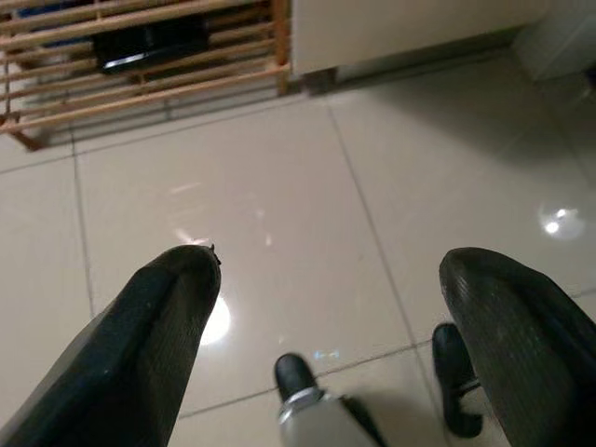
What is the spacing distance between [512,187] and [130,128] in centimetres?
85.9

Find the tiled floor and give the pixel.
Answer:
(278, 187)

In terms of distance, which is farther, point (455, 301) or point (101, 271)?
point (101, 271)

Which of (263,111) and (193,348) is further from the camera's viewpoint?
(263,111)

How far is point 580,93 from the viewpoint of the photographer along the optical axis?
0.884 metres

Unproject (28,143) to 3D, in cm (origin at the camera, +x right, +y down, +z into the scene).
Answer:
(-58.5, -16.9, 80.9)

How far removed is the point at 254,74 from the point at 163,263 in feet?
2.711

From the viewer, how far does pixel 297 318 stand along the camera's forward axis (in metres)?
0.713

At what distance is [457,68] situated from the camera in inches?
34.85

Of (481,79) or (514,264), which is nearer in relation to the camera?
(514,264)

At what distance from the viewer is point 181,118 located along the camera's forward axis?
2.740ft

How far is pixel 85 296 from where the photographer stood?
0.727m

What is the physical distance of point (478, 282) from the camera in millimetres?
81

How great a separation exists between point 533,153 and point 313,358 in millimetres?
677

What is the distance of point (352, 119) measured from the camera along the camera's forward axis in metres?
0.843

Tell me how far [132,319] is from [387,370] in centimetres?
69.7

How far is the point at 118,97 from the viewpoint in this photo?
0.850m

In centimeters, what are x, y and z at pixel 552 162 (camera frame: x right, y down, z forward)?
(57.6, -13.8, 86.5)
